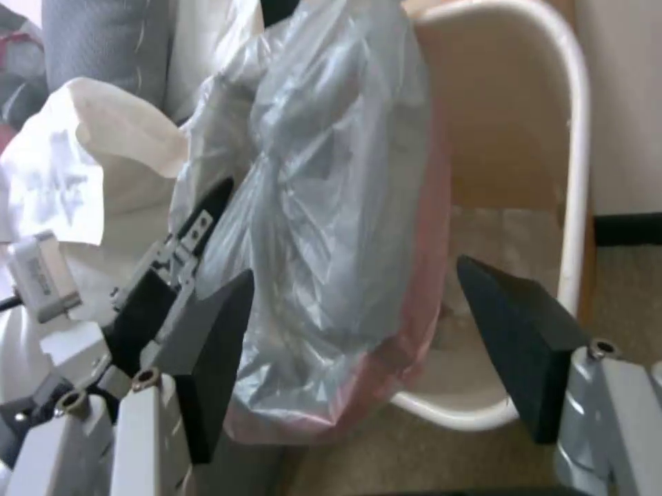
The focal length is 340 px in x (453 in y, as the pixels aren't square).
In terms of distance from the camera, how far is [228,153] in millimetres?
274

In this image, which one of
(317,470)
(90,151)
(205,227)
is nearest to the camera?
(205,227)

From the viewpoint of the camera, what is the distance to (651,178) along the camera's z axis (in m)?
0.572

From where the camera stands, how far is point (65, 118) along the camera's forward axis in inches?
13.01

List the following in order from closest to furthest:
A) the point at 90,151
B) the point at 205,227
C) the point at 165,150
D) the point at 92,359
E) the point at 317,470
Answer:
1. the point at 92,359
2. the point at 205,227
3. the point at 90,151
4. the point at 165,150
5. the point at 317,470

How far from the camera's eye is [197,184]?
0.271 m

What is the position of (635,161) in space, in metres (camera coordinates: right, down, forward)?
(0.527, -0.117, 0.572)

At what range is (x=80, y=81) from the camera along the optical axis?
34.7 centimetres

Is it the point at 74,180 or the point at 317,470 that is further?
the point at 317,470

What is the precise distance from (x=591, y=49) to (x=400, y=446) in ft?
1.939

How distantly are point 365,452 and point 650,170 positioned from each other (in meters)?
0.627

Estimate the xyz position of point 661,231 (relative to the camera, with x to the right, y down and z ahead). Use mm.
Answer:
(597, -26, 597)

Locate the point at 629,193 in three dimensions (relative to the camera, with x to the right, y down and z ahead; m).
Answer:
(0.544, -0.079, 0.603)

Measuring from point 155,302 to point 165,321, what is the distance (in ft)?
0.038

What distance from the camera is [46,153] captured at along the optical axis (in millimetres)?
350

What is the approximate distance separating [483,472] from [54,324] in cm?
56.7

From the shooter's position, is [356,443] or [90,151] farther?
[356,443]

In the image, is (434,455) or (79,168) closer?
(79,168)

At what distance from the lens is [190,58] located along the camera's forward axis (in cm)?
65.5

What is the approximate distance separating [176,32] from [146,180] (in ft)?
1.188

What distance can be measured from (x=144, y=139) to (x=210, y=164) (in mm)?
181

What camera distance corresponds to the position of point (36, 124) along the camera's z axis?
1.142 ft

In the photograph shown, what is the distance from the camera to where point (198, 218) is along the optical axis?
26.3 centimetres
